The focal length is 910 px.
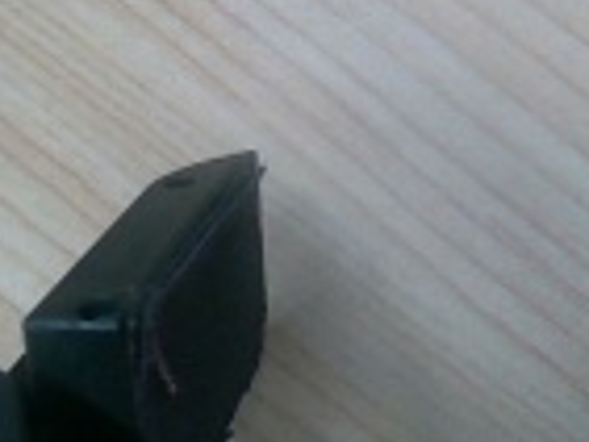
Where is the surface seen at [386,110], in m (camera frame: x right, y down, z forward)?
(0.013, -0.015, 0.122)

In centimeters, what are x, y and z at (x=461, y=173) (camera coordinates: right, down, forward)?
(2.2, -0.6, 11.6)

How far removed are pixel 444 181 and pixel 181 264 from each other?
0.163ft

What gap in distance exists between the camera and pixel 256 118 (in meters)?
0.125

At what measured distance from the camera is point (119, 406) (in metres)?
0.070

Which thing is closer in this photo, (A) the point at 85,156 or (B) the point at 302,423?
(B) the point at 302,423

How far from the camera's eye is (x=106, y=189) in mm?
123

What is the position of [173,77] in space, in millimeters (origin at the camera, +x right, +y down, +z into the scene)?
(-16, -20, 130)

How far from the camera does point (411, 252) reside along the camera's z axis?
113 millimetres

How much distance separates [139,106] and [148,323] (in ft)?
0.208

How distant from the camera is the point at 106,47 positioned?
134 millimetres

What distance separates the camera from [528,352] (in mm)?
105

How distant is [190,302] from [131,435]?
1.2cm

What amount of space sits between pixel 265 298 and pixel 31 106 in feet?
0.146

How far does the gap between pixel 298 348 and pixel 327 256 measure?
0.012 m

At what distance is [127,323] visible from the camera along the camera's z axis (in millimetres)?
68

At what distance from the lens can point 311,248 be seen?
0.378 ft

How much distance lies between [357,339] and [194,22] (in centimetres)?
5.4

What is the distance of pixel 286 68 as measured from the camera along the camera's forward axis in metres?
0.127
